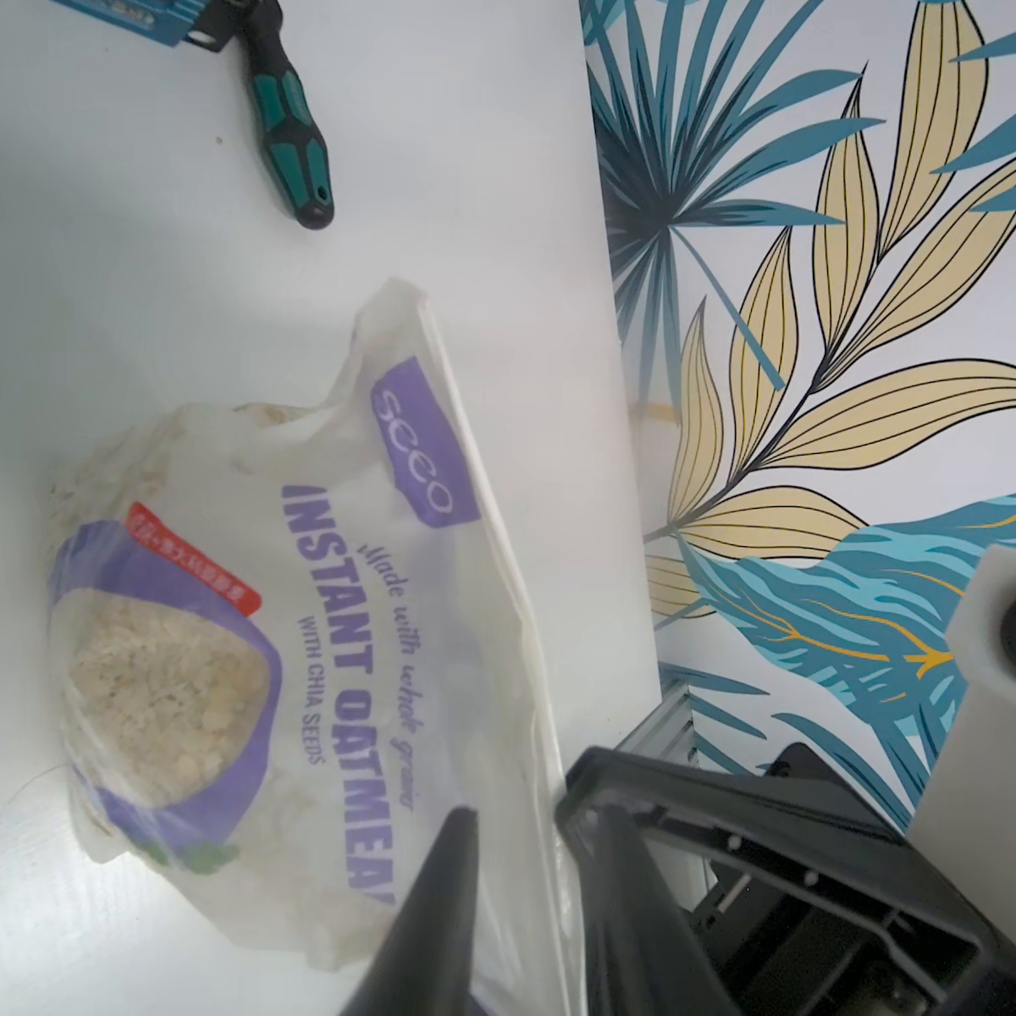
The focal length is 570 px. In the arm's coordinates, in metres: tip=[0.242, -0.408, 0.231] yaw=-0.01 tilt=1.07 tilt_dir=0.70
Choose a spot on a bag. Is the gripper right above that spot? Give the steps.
Bag: pixel (217, 601)
Spot straight below the gripper: (85, 694)
Error right in the picture ≈ -0.016 m (measured in the arm's xy plane; from this camera angle, the point appears right of the landing spot)
Error up in the picture ≈ 0.035 m
Picture right, in the arm's axes = (cos(yaw), sin(yaw)) = (cos(-0.01), sin(-0.01)) = (1.000, -0.010)
Picture up, in the arm's axes = (-sin(yaw), cos(yaw)) = (0.010, 1.000)
Move = error right × picture right + error up × picture up = -0.016 × (1.000, -0.010) + 0.035 × (0.010, 1.000) = (-0.016, 0.035) m
Goal = tip + move = (0.242, -0.408) + (-0.016, 0.035) = (0.226, -0.373) m
Distance to move = √((-0.016)² + 0.035²) = 0.038 m
Lined up (within 0.02 m)? 0.038 ≥ 0.02, so no
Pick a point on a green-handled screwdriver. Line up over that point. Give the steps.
Green-handled screwdriver: pixel (290, 135)
Spot straight below the gripper: (85, 694)
Error right in the picture ≈ 0.052 m
Error up in the picture ≈ 0.242 m
Picture right, in the arm's axes = (cos(yaw), sin(yaw)) = (cos(-0.01), sin(-0.01)) = (1.000, -0.010)
Picture up, in the arm's axes = (-sin(yaw), cos(yaw)) = (0.010, 1.000)
Move = error right × picture right + error up × picture up = 0.052 × (1.000, -0.010) + 0.242 × (0.010, 1.000) = (0.054, 0.241) m
Goal = tip + move = (0.242, -0.408) + (0.054, 0.241) = (0.296, -0.167) m
Distance to move = √(0.054² + 0.241²) = 0.247 m
Already lined up (within 0.02 m)? 0.247 ≥ 0.02, so no
